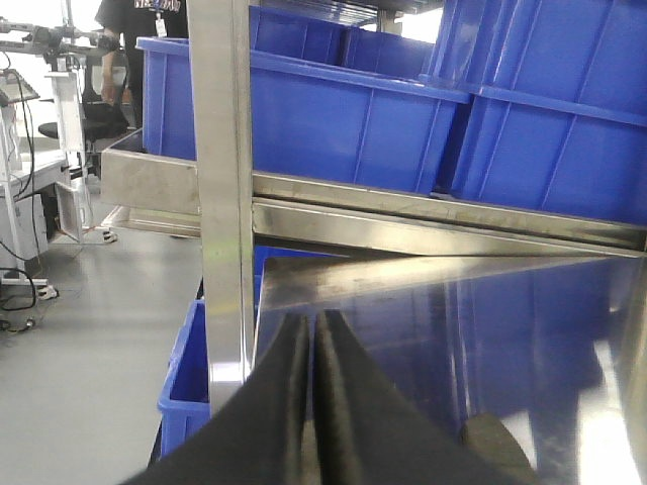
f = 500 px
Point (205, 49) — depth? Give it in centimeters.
approximately 56.1 cm
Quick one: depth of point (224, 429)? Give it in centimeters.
approximately 7.1 cm
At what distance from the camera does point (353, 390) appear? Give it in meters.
approximately 0.082 m
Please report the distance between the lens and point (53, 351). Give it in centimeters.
approximately 186.7 cm
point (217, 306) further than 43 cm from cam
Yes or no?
yes
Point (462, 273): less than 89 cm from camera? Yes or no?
yes
